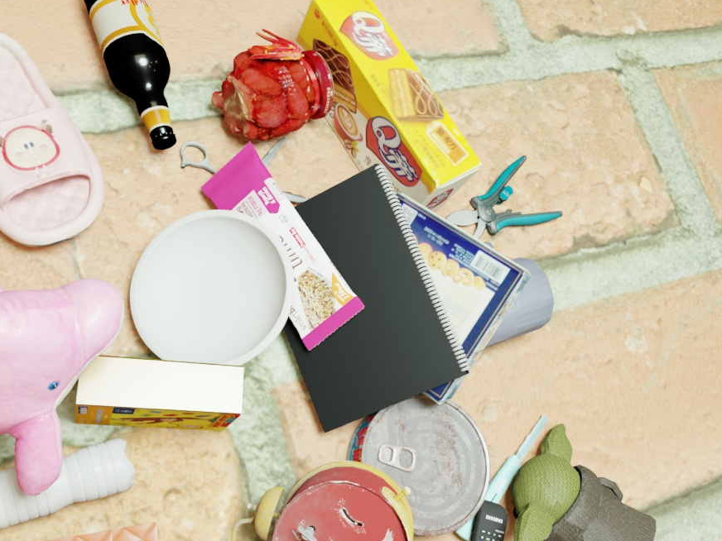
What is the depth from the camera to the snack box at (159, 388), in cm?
63.6
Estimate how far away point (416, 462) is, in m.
0.695
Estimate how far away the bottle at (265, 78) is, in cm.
76.3
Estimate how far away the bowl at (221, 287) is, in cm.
69.0
